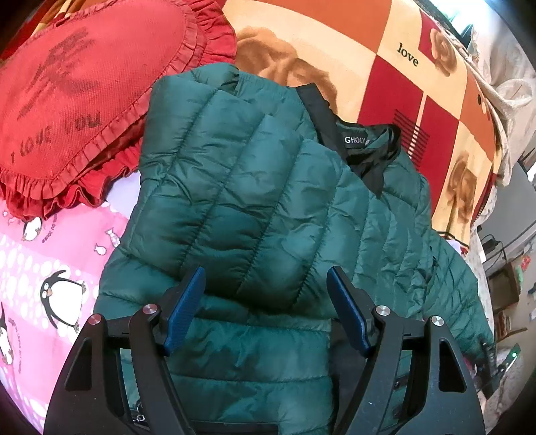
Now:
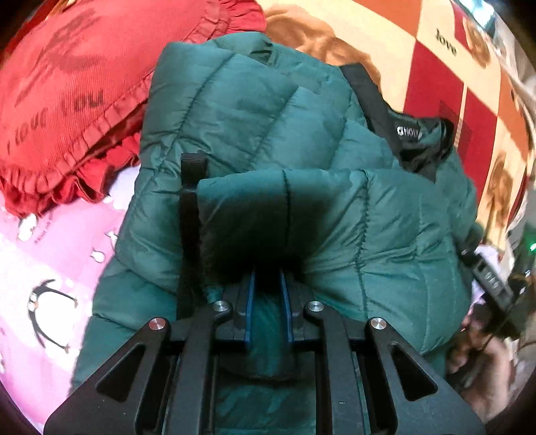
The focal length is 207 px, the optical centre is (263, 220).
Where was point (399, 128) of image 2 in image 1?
[347, 138]
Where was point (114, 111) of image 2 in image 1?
[110, 131]
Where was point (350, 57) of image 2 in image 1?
[310, 76]
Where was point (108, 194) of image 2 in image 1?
[105, 200]
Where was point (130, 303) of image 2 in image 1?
[132, 281]
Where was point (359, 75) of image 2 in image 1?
[313, 95]
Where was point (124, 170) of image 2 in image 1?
[118, 180]
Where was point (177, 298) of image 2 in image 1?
[167, 275]
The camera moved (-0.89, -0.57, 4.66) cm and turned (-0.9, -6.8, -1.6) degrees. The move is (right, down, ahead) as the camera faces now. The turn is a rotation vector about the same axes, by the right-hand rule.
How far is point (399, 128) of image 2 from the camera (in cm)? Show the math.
In image 1: (347, 138)
Lens distortion: too large to triangulate
Depth by eye: about 16.6 cm
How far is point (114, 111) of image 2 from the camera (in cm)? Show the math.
In image 1: (110, 131)
Lens distortion: too large to triangulate
Depth by eye: about 12.3 cm
